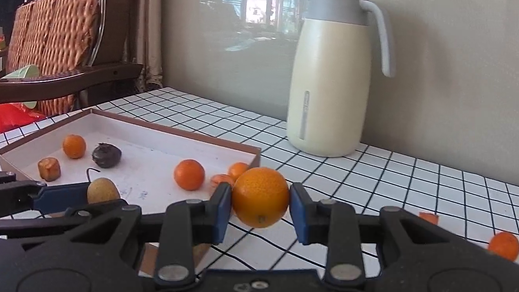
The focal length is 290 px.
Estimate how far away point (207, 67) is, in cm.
76.7
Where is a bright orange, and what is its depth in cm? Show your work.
Position in the image: (260, 192)
Opposite edges: (260, 167), (260, 227)
Apparent size = 227 − 167 = 60 px
True size ≈ 3.0 cm
Depth = focal length × true size / apparent size = 290 × 3.0 / 60 = 14.5 cm
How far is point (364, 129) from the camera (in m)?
0.567
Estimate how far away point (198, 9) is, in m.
0.742
